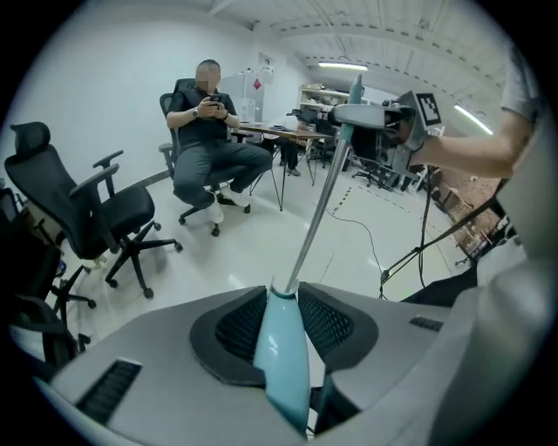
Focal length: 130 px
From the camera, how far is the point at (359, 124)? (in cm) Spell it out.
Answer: fifteen centimetres
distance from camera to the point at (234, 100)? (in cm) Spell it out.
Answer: one hundred two centimetres
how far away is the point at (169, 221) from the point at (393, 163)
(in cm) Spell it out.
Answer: one hundred fifty-two centimetres
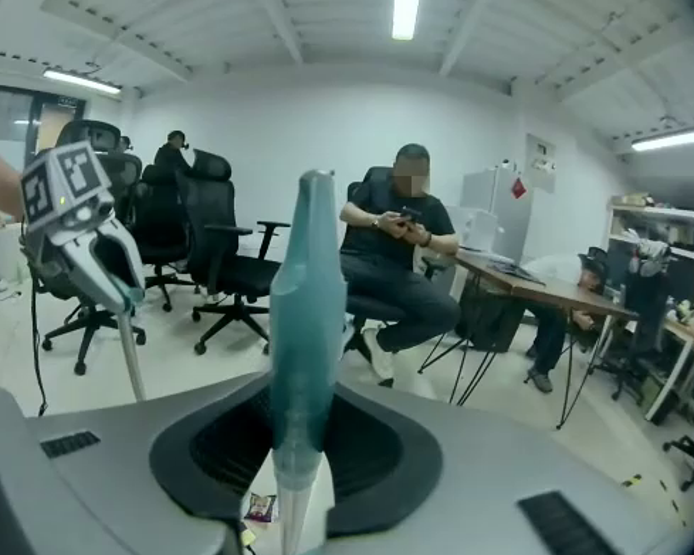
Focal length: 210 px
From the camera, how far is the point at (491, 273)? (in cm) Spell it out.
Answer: seventy-six centimetres
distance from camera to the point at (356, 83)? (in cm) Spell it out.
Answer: one hundred ninety-seven centimetres
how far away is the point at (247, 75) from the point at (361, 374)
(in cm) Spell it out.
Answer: three hundred fifty-four centimetres
